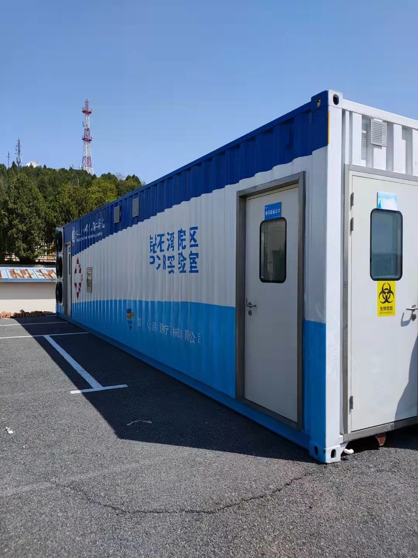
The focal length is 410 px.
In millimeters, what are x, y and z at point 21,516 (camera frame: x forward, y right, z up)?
(2631, -1193, -1511)

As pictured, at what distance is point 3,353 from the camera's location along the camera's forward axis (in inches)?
309

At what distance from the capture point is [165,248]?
6418 millimetres

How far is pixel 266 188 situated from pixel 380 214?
3.68 feet

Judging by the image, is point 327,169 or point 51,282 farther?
point 51,282

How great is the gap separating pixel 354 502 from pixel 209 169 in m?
3.89

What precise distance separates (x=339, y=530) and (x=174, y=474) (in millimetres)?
1252

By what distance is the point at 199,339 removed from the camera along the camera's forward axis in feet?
17.9

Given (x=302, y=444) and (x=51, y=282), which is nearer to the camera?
(x=302, y=444)

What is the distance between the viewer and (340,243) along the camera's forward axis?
3.42 m

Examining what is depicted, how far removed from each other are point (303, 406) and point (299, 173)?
81.0 inches

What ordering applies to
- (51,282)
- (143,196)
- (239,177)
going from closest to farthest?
(239,177) < (143,196) < (51,282)

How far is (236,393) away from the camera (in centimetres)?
466

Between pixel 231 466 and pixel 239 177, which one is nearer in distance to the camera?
pixel 231 466

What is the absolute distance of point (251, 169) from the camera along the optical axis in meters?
4.41

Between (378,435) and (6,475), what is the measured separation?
3.11 meters

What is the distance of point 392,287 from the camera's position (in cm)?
370

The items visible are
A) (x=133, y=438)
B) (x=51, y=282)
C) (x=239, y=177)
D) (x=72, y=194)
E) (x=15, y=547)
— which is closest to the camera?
(x=15, y=547)

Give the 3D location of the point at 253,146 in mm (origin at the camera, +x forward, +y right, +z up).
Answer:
(4398, 472, 1409)

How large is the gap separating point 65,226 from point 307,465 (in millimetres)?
11722

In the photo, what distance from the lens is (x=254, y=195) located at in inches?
175

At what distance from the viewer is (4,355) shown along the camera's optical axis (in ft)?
25.3

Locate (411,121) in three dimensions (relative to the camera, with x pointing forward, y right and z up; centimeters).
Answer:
(384, 188, 146)
